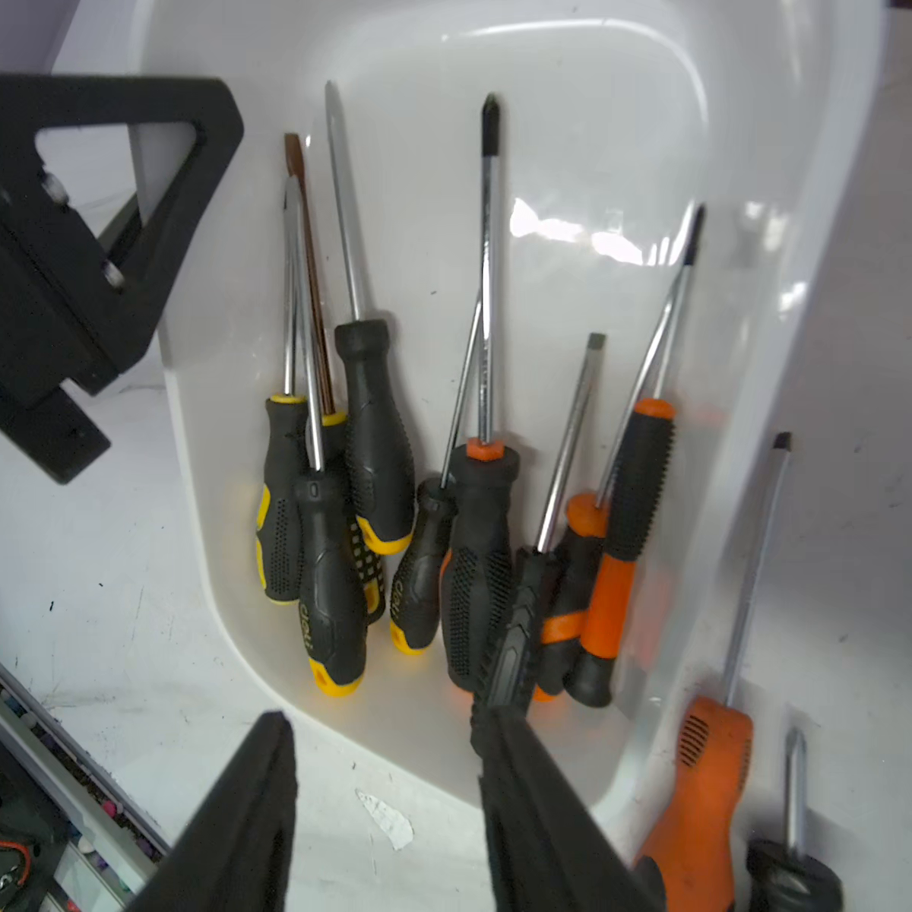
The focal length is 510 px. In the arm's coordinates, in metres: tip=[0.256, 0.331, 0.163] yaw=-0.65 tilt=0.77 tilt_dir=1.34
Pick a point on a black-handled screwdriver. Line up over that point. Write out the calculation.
Black-handled screwdriver: at (506, 682)
Going straight down, the gripper lands at: (485, 663)
Gap right in the image ≈ 0.008 m
Gap up in the image ≈ -0.005 m
Image right, in the arm's axes = (cos(yaw), sin(yaw)) = (cos(-0.65), sin(-0.65)) = (0.796, -0.605)
Image up, in the arm's axes = (-sin(yaw), cos(yaw)) = (0.605, 0.796)
Move = gap right × image right + gap up × image up = 0.008 × (0.796, -0.605) + (-0.005) × (0.605, 0.796) = (0.003, -0.009) m
Goal = tip + move = (0.256, 0.331) + (0.003, -0.009) = (0.259, 0.322) m
Length of the move = √(0.003² + (-0.009)²) = 0.009 m
Lined up already (within 0.02 m)? 0.009 < 0.02, so yes
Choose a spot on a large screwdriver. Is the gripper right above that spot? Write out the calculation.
Large screwdriver: at (379, 451)
Going straight down, the gripper lands at: (485, 663)
Gap right in the image ≈ -0.035 m
Gap up in the image ≈ 0.070 m
Image right, in the arm's axes = (cos(yaw), sin(yaw)) = (cos(-0.65), sin(-0.65)) = (0.796, -0.605)
Image up, in the arm's axes = (-sin(yaw), cos(yaw)) = (0.605, 0.796)
Move = gap right × image right + gap up × image up = -0.035 × (0.796, -0.605) + 0.070 × (0.605, 0.796) = (0.014, 0.077) m
Goal = tip + move = (0.256, 0.331) + (0.014, 0.077) = (0.270, 0.408) m
Length of the move = √(0.014² + 0.077²) = 0.078 m
Lined up (within 0.02 m)? 0.078 ≥ 0.02, so no
